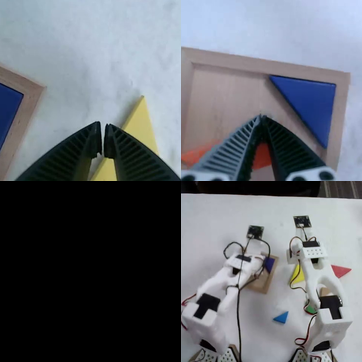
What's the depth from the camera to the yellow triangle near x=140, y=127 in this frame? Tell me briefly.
Around 142 millimetres.
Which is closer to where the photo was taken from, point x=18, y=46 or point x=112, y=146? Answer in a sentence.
The nearer one is point x=112, y=146.
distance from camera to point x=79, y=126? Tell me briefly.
Looks like 151 millimetres.
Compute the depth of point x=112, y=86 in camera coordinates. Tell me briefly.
146 millimetres, roughly.
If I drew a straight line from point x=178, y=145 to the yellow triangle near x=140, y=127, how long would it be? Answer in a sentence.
It's about 29 millimetres.
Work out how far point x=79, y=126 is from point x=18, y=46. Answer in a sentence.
The distance is about 66 millimetres.
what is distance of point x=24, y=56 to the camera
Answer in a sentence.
I'd estimate 152 millimetres.
